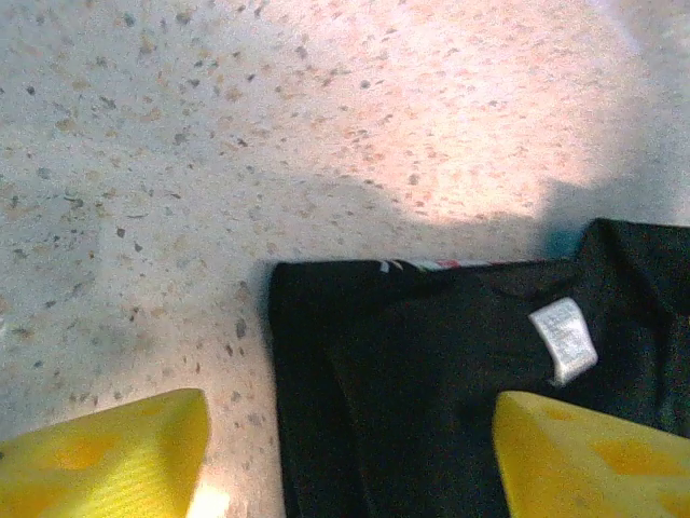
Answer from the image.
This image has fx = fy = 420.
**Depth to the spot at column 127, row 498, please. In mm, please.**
approximately 63 millimeters

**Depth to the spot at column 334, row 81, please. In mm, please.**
approximately 137 millimeters

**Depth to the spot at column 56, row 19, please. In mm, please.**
approximately 93 millimeters

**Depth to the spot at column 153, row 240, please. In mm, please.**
approximately 107 millimeters

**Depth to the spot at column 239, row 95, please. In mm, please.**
approximately 119 millimeters

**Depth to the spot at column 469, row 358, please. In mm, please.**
approximately 129 millimeters

